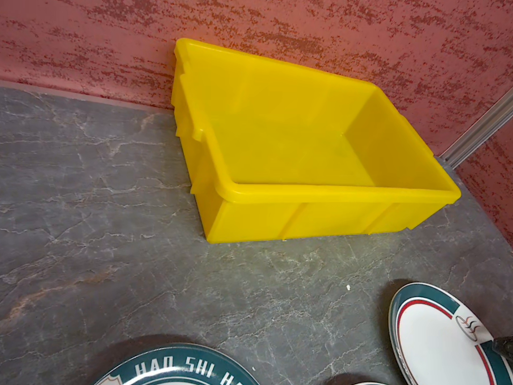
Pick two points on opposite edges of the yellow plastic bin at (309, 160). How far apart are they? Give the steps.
Physical size ~ 24.8 cm
Edge pixels: (311, 68), (321, 235)
Size in the image = sqrt((321 - 311)**2 + (235 - 68)**2) = 167 px
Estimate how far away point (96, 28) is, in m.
0.375
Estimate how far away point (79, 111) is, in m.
0.390
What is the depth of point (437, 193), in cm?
39.7
